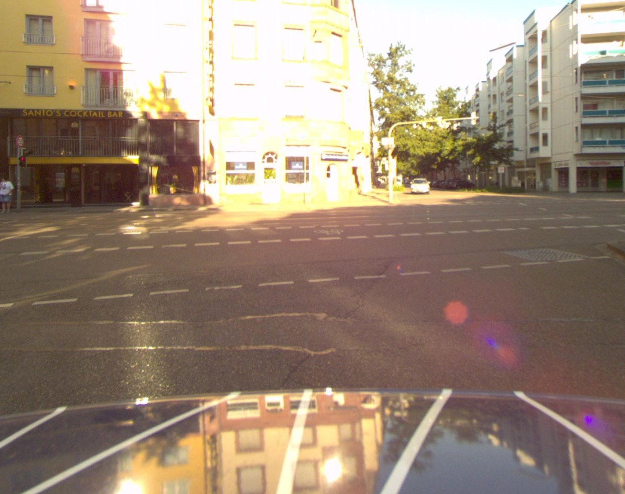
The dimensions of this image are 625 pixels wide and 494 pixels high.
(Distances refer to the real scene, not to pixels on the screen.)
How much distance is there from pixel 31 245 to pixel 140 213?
10.3 metres

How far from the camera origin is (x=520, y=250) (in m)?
8.61

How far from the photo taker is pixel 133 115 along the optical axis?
21818 mm

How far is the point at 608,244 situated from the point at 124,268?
10265 millimetres

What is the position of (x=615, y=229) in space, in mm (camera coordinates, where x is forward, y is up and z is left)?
(11890, 545, -8665)

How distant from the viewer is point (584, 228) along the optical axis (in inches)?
479

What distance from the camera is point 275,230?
12564 mm

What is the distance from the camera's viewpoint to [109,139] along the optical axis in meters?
22.2

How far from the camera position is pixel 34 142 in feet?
70.4

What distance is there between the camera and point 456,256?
8.32 metres

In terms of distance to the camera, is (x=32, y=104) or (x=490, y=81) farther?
(x=490, y=81)

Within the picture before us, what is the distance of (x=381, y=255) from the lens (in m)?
8.50

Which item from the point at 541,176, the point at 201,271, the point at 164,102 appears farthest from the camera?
the point at 541,176

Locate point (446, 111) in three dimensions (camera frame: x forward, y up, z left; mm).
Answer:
(67949, 23178, -23029)

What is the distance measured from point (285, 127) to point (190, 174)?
7.52m

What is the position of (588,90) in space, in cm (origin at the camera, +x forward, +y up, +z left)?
(3622, 1431, -2536)

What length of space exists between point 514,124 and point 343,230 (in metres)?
52.3

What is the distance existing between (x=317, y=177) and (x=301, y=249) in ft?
55.3

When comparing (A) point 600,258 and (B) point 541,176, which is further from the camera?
(B) point 541,176

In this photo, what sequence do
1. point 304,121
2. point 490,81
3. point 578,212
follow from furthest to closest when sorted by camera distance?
point 490,81 → point 304,121 → point 578,212

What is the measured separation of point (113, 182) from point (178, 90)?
33.8 feet

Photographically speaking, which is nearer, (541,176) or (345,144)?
(345,144)

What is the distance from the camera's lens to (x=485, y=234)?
36.0 feet
